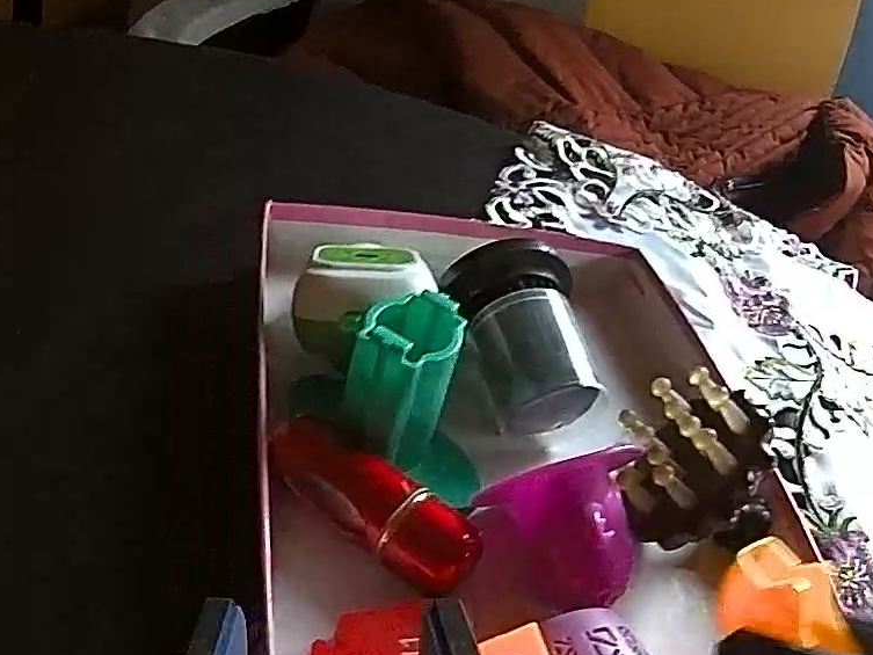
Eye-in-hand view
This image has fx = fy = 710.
A crop window starts centred on the image; to move it farther from the orange scoop-like toy, should it slide right or left?
1. right
2. left
2.

If the photo were cut along a vertical line running between the orange scoop-like toy and the grey cup located at (522, 340), which piece would hold the orange scoop-like toy, the left or right one?
1. left
2. right
2.

With the camera turned upside down around its lens axis, which side of the red capsule located at (383, 508) would the magenta cup located at (562, 531) be on, left or right?
1. left
2. right
1.

If the magenta cup located at (562, 531) tows the red capsule located at (383, 508) behind it, which way is the pair heading in the image, left or right?
1. right
2. left
1.

